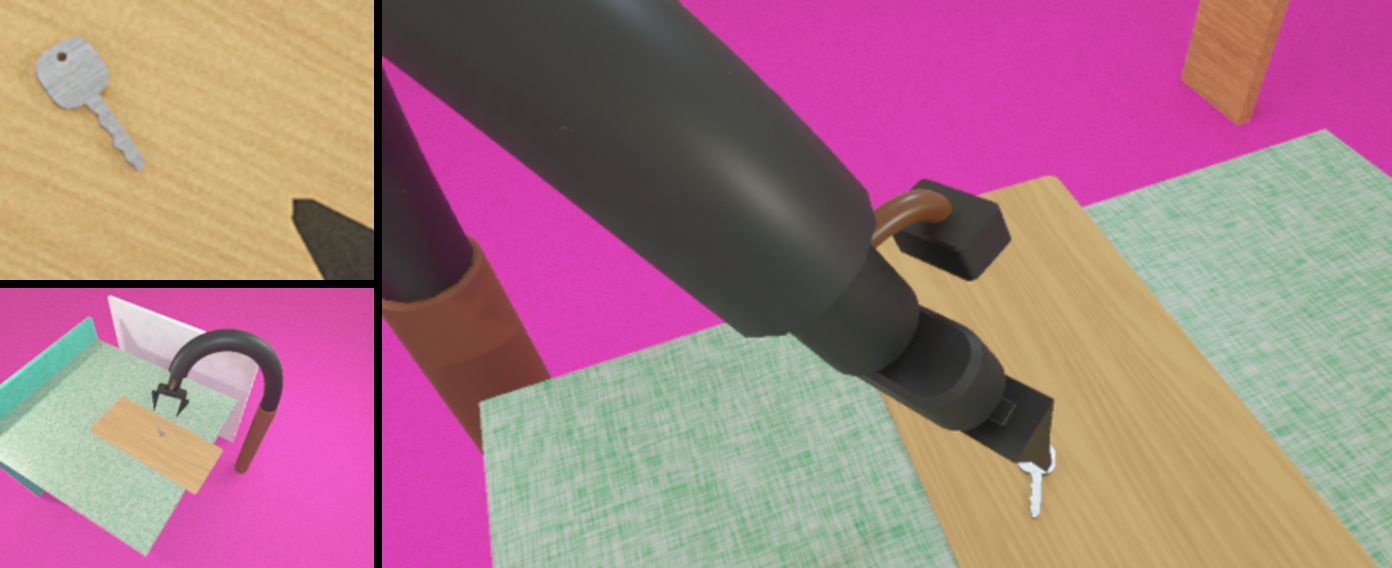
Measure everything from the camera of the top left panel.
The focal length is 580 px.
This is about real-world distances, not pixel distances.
The distance of pixel [37, 99] from pixel [353, 39] is about 0.14 m.
The distance of the key at [83, 88] from pixel [198, 277] is about 0.08 m.
The distance of pixel [18, 233] from pixel [242, 161] is about 0.09 m.
